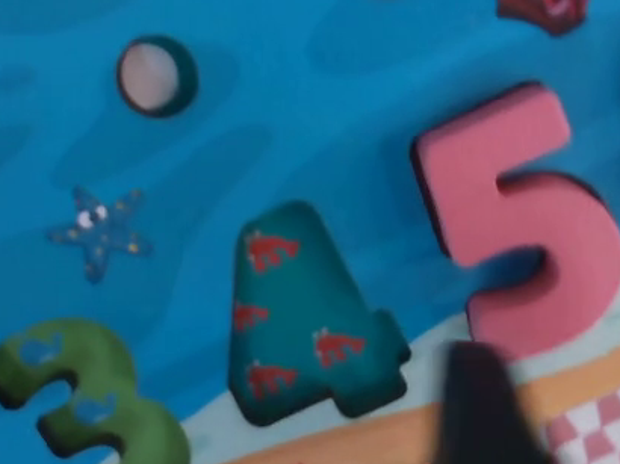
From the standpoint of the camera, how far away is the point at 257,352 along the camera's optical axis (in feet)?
0.563

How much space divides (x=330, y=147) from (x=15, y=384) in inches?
2.94

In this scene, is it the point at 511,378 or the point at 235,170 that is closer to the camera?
the point at 511,378

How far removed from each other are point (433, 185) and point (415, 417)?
0.048m

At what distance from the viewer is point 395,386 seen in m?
0.173

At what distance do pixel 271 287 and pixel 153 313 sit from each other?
22 mm

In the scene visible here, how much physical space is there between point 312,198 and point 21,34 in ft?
0.189

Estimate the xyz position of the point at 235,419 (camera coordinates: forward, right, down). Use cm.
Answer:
(17.5, -1.4, 3.6)

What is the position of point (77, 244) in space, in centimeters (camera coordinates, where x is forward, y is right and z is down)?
(16.6, -4.2, 0.2)

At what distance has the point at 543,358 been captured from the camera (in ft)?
0.559

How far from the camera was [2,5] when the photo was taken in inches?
6.13

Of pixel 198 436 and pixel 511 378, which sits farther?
pixel 198 436

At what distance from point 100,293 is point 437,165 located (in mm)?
66

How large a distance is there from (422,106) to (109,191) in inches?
2.26

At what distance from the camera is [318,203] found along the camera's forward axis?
164 mm

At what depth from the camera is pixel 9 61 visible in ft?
0.519

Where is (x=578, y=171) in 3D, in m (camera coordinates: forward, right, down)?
(0.162, 0.047, -0.011)

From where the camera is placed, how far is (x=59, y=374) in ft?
0.568

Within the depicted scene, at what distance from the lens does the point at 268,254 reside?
0.167 meters

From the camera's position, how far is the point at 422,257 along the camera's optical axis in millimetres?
166
